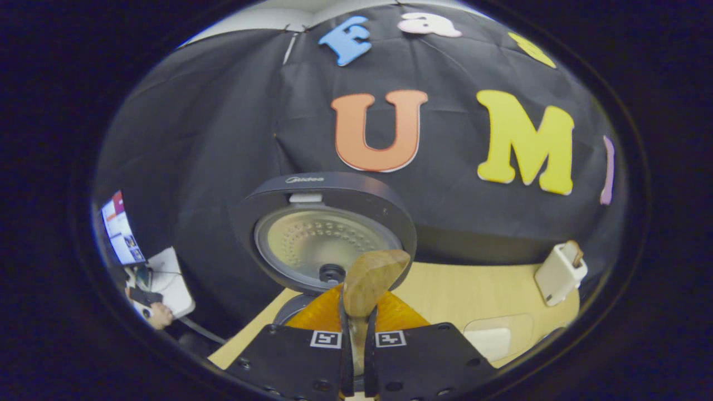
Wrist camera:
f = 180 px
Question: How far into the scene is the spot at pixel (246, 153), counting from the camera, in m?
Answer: It's 0.604 m away.

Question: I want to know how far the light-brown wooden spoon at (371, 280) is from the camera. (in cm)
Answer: Roughly 10.1 cm.

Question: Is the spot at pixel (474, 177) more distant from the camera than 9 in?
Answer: Yes.

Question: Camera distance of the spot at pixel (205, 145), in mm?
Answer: 519 mm from the camera.

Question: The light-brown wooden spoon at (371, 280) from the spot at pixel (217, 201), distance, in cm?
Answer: Just about 81.8 cm.

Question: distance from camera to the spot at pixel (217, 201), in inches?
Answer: 25.3 in.

